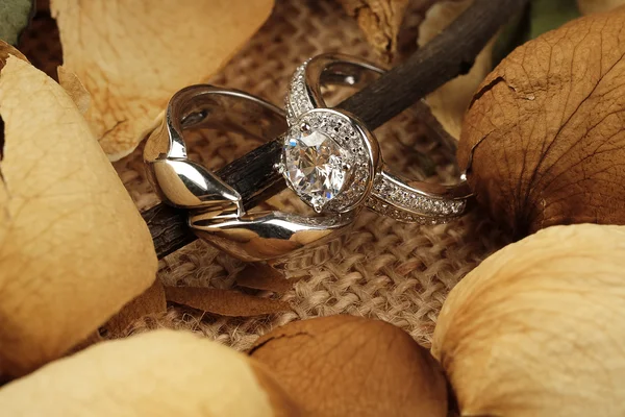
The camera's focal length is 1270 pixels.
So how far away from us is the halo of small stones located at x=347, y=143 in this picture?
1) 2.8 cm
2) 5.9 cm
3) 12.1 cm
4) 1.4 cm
3)
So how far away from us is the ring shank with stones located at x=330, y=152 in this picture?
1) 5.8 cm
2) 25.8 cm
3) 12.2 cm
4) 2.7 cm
3)
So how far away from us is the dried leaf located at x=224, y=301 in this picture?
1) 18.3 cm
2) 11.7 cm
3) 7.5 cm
2)
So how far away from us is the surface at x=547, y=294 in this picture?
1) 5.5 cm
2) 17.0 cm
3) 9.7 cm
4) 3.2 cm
3)
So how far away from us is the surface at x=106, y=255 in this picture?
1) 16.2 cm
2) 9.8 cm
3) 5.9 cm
2)
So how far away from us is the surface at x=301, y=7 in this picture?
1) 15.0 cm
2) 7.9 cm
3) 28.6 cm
1)
